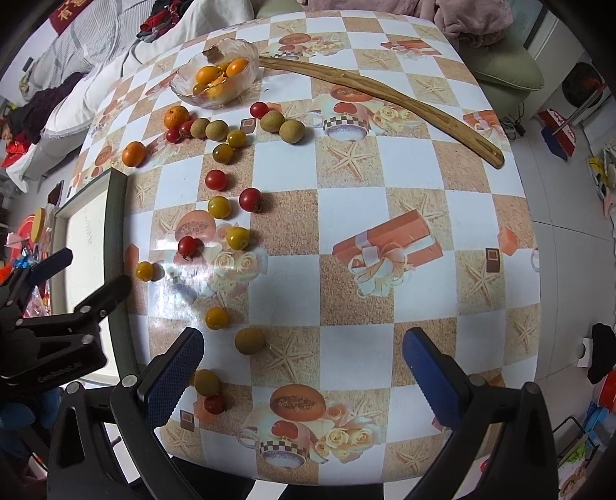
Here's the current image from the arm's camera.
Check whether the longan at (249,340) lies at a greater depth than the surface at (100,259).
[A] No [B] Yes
[A]
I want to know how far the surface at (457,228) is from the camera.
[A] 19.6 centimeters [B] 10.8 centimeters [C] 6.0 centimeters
[A]
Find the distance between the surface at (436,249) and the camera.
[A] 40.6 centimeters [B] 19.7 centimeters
[B]
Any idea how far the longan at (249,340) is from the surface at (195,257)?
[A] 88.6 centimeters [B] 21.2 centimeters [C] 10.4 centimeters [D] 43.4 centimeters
[C]
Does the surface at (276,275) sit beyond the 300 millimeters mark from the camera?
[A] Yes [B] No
[B]
